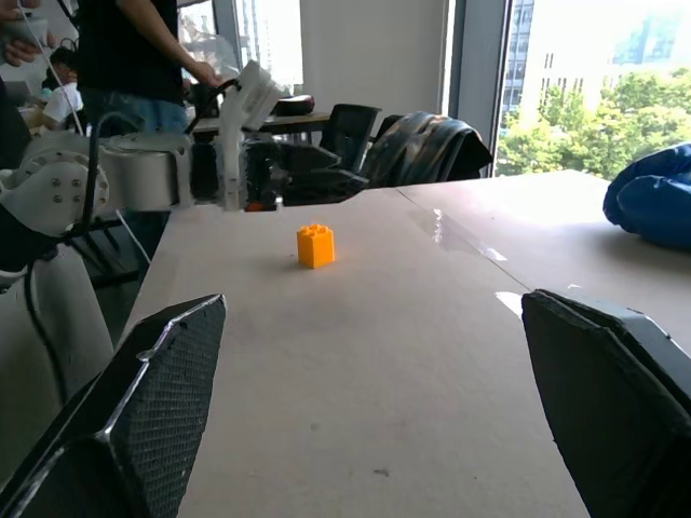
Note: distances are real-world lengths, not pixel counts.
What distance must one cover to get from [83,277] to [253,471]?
608 mm

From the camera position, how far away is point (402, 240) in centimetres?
55.3

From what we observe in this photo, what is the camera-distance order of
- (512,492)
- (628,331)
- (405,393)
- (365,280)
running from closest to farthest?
(628,331) → (512,492) → (405,393) → (365,280)

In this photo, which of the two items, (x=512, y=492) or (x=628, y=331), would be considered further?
(x=512, y=492)

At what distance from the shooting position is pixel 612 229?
548 millimetres

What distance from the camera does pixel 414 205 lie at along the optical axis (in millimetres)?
678

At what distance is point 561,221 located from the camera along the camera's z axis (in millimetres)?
580

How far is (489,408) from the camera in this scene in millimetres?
286

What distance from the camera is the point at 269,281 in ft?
1.53

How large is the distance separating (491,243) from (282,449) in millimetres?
372

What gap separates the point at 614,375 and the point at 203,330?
0.07m

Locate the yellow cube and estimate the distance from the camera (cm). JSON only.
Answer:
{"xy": [314, 244], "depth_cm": 47.8}

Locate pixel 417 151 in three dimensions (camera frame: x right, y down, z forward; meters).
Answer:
(0.181, -0.243, 0.969)

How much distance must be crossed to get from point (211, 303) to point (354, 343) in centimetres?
27.4

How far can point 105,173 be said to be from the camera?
327 mm

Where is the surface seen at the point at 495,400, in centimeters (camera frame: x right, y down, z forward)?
(10.8, 9.7, 29.2)

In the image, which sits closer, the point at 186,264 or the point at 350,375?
the point at 350,375

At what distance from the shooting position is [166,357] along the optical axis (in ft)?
0.23
